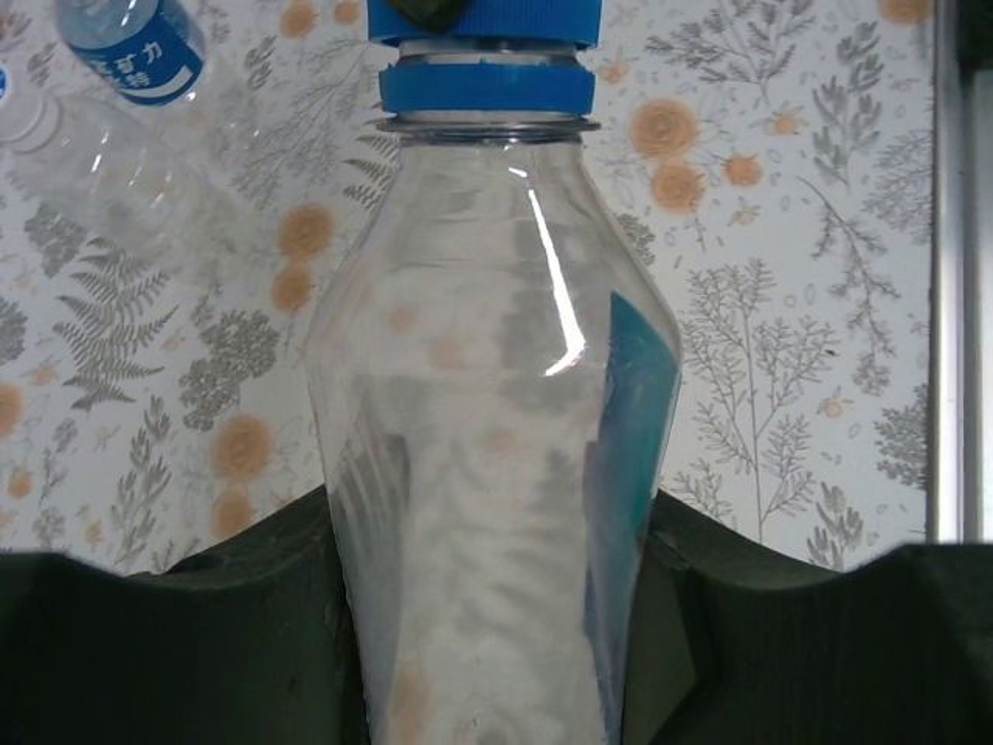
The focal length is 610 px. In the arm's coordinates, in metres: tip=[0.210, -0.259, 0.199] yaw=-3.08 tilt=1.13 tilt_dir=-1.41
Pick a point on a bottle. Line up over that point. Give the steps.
Bottle: at (497, 466)
Where the gripper would land: (495, 450)
Error right in the image ≈ 0.015 m
Error up in the image ≈ -0.010 m
Image right, in the arm's axes = (cos(yaw), sin(yaw)) = (cos(-3.08), sin(-3.08)) = (-0.998, -0.062)
Image up, in the arm's axes = (-sin(yaw), cos(yaw)) = (0.062, -0.998)
Move = error right × image right + error up × image up = 0.015 × (-0.998, -0.062) + (-0.010) × (0.062, -0.998) = (-0.016, 0.009) m
New position = tip + move = (0.210, -0.259) + (-0.016, 0.009) = (0.194, -0.250) m
Distance to move = √((-0.016)² + 0.009²) = 0.018 m
Lined up already (within 0.02 m)? 0.018 < 0.02, so yes
